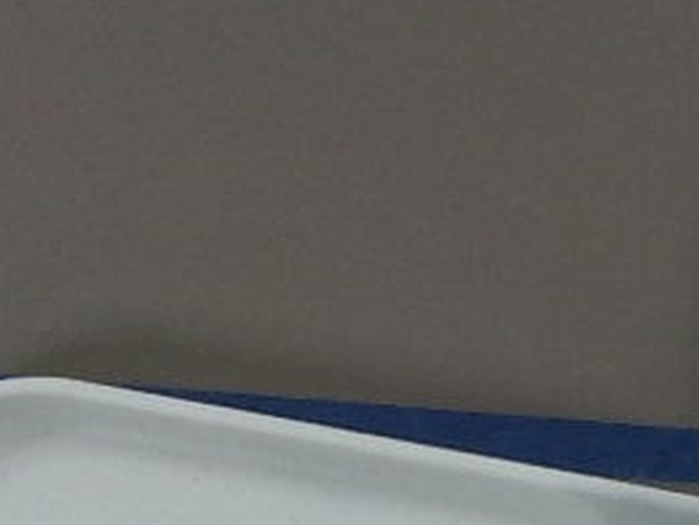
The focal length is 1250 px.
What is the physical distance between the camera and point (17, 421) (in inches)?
8.73

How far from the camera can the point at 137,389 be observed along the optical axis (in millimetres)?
228

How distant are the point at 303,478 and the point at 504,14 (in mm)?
91

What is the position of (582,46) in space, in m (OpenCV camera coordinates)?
(0.042, -0.039, 0.225)

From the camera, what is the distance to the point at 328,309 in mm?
226

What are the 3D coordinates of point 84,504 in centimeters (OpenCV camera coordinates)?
(-4.7, 4.3, 22.4)

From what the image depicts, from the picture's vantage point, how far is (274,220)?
22.8 centimetres

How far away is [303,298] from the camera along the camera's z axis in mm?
226

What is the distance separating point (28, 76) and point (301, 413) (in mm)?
79

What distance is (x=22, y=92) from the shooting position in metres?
0.235

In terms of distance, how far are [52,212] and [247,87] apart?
42mm

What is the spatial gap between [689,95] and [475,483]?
0.080 meters

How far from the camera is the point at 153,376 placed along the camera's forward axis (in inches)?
8.96

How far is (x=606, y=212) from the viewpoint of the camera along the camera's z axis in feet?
0.729

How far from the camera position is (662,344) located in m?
0.219

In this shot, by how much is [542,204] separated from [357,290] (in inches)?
1.45

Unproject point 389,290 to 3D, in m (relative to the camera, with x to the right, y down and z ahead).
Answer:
(0.007, 0.005, 0.225)

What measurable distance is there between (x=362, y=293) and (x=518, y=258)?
2.9 cm
